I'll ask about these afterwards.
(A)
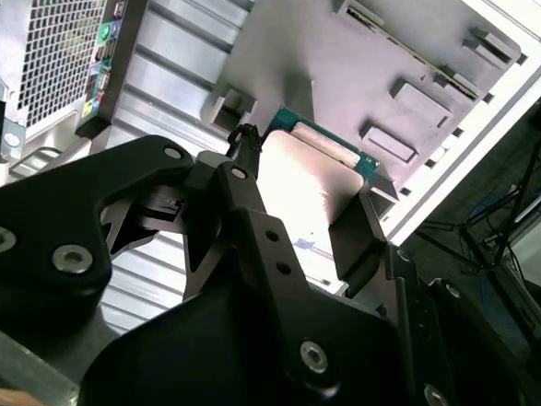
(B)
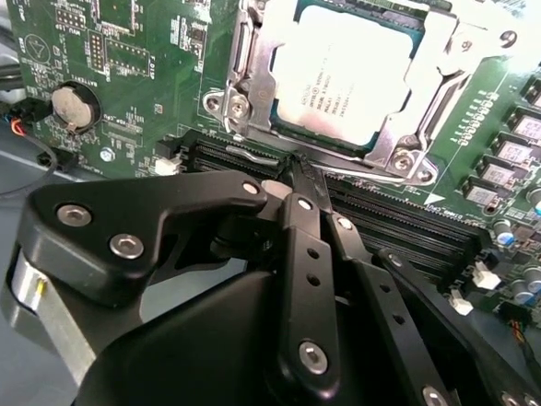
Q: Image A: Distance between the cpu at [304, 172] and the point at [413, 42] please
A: 0.237 metres
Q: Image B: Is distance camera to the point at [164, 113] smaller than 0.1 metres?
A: Nope
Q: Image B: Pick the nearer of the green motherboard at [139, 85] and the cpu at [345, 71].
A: The cpu
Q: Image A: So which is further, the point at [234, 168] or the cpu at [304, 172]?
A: The cpu at [304, 172]
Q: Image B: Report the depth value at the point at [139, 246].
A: 0.073 metres
